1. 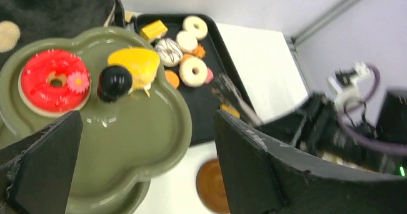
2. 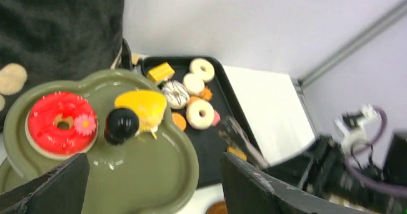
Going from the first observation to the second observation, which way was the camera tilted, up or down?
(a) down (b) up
b
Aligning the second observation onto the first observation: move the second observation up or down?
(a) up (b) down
a
